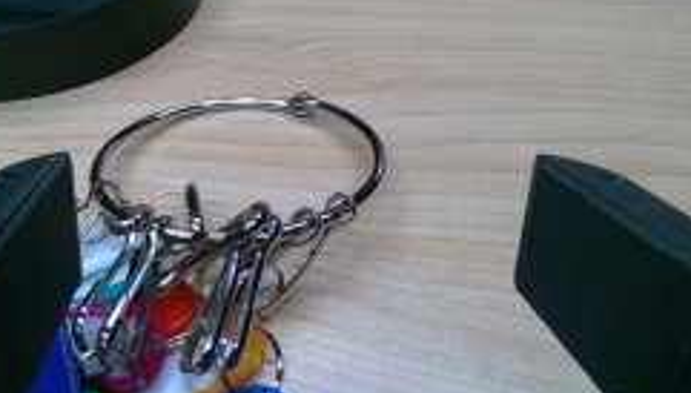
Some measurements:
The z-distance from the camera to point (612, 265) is 83 mm.
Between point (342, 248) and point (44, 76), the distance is 135 mm.
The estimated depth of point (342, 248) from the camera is 176 mm.
